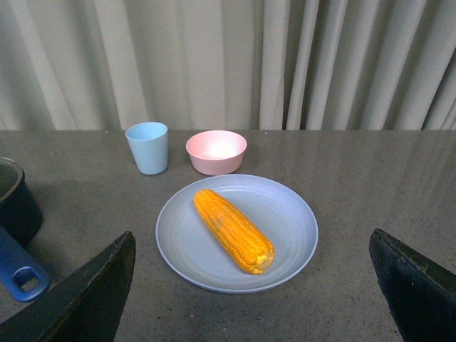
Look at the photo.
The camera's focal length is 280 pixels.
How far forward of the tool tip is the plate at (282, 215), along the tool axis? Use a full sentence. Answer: Measured along the approach axis, the fingertips are short of the plate at (282, 215) by 27.8 centimetres.
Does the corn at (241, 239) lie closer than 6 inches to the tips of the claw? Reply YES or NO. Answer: NO.
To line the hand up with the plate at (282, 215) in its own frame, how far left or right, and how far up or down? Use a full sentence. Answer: To line the gripper up with the plate at (282, 215) in its own frame, it should move 7.6 centimetres right and 20.9 centimetres down.
